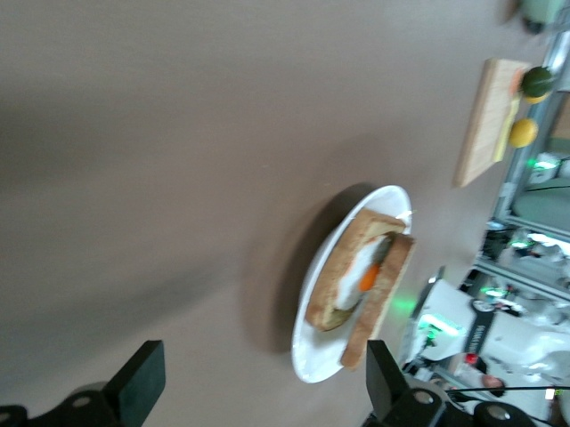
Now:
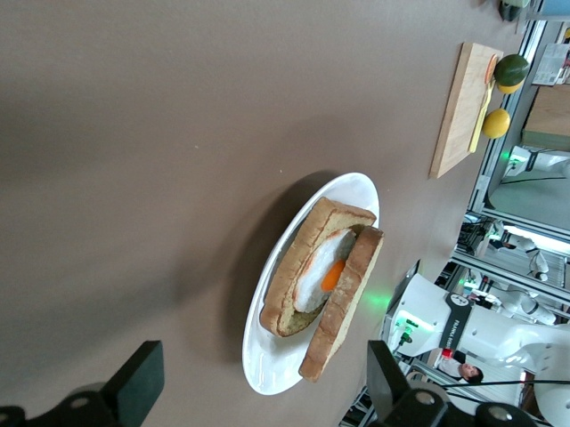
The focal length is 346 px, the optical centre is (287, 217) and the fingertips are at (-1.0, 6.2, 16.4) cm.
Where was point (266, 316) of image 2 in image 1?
[310, 312]
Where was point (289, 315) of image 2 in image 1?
[329, 312]
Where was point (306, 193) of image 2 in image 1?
[348, 203]
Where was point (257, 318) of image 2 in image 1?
[304, 313]
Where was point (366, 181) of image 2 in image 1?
[401, 192]
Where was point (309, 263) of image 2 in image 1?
[348, 265]
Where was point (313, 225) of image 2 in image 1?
[353, 232]
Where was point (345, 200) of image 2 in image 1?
[381, 210]
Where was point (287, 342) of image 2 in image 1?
[325, 336]
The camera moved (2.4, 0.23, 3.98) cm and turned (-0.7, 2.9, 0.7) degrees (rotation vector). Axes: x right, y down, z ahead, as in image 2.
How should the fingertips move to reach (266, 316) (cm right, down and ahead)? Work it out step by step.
Same point in image 1: (310, 312)
Lens distortion: small
Corrected for the turn = (310, 312) rotated by (0.7, -2.9, -0.7) degrees = (294, 307)
Disparity in x = 294 − 266 = 28 px
Pixels from centre = 294 − 287 = 7 px
Depth = (focal length × move right − pixels from centre × move ahead) ÷ disparity = (346 × 2.4 − 7 × 3.98) ÷ 28 = (830.4 − 27.86) ÷ 28 = 802.54 ÷ 28 = 28.7 cm
Right of the camera = (x − centre x) × depth ÷ focal length = (266 − 287) × 28.7 ÷ 346 = -1.7 cm
Down from the camera = (y − centre y) × depth ÷ focal length = (316 − 217) × 28.7 ÷ 346 = 8.2 cm
From the fingertips = (right, down, depth) − fingertips = (-1.7, 8.2, 28.7) − (-1.0, 6.2, 16.4) = (-0.7, 2.0, 12.3) cm
Would closing now pinch that exact spot? no
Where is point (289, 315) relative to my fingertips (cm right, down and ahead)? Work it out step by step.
Same point in image 1: (329, 312)
Lens distortion: small
Corrected for the turn = (329, 312) rotated by (0.7, -2.9, -0.7) degrees = (312, 307)
Disparity in x = 312 − 289 = 23 px
Pixels from centre = 312 − 287 = 25 px
Depth = (focal length × move right − pixels from centre × move ahead) ÷ disparity = (346 × 2.4 − 25 × 3.98) ÷ 23 = (830.4 − 99.5) ÷ 23 = 730.9 ÷ 23 = 31.8 cm
Right of the camera = (x − centre x) × depth ÷ focal length = (289 − 287) × 31.8 ÷ 346 = 0.2 cm
Down from the camera = (y − centre y) × depth ÷ focal length = (315 − 217) × 31.8 ÷ 346 = 9.0 cm
From the fingertips = (right, down, depth) − fingertips = (0.2, 9.0, 31.8) − (-1.0, 6.2, 16.4) = (1.2, 2.8, 15.4) cm
Would closing now pinch that exact spot? no
